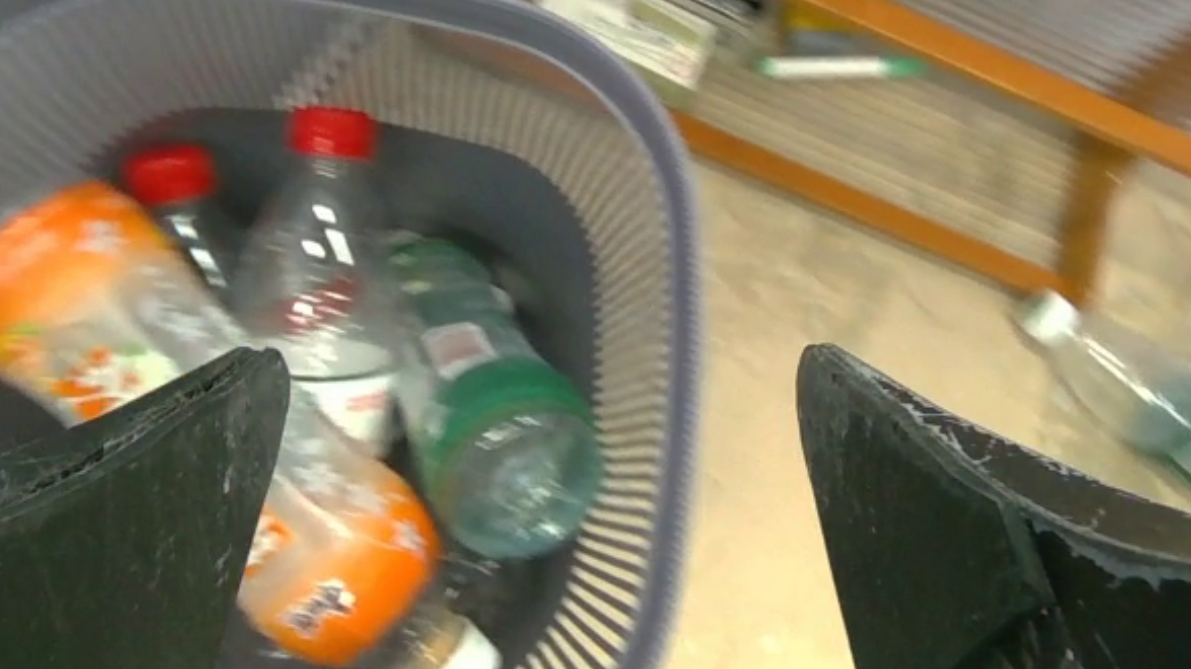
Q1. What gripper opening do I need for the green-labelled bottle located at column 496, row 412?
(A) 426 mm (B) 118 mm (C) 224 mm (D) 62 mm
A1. (D)

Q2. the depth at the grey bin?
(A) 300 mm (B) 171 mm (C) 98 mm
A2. (A)

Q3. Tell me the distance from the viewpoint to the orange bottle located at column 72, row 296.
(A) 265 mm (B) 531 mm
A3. (A)

